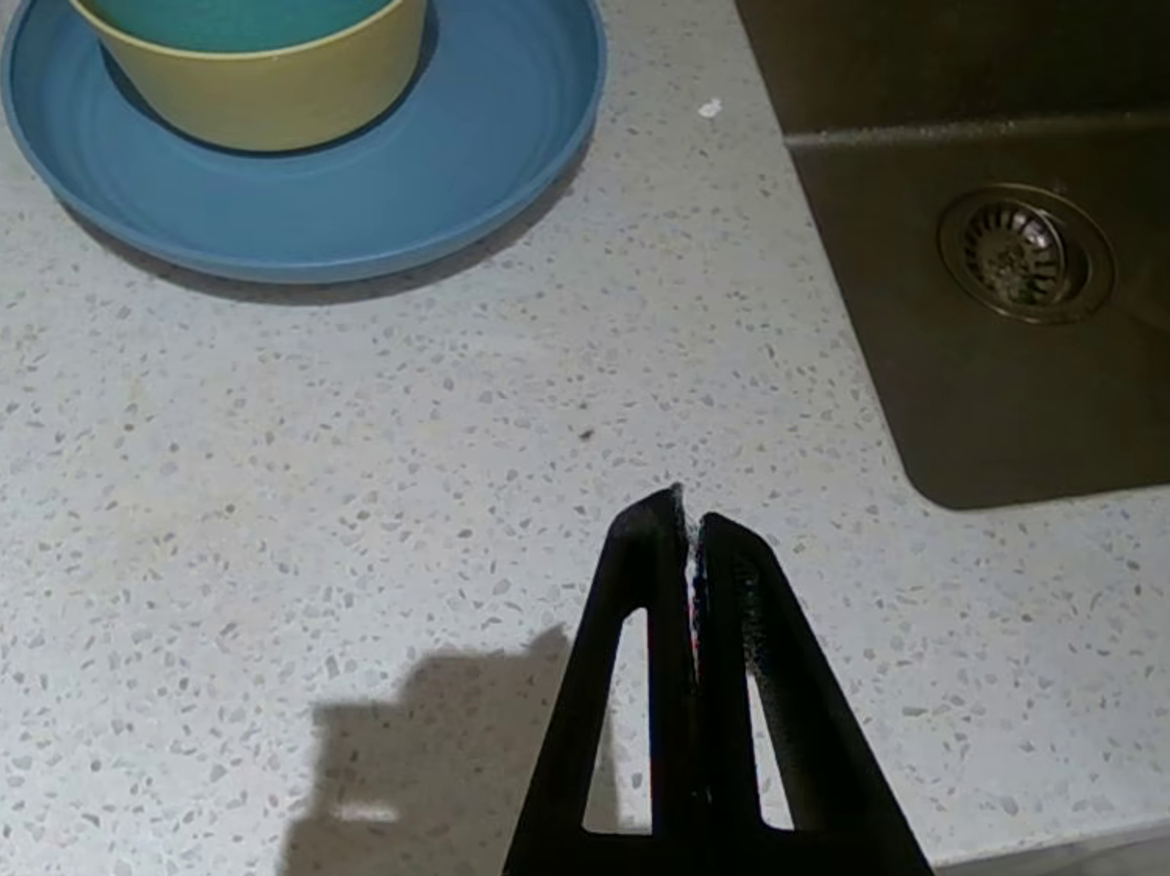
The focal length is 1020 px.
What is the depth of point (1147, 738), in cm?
28.4
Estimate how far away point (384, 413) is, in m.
0.312
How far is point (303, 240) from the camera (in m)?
0.335
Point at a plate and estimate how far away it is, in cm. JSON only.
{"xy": [361, 208], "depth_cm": 34.4}
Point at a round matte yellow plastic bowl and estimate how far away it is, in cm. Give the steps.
Location: (284, 98)
Endpoints: (127, 75), (411, 75)
Apparent size = 411 - 127 = 284 px
Real size ≈ 9.0 cm
Depth = focal length · real size / apparent size = 1020 · 9.0 / 284 = 32.3 cm
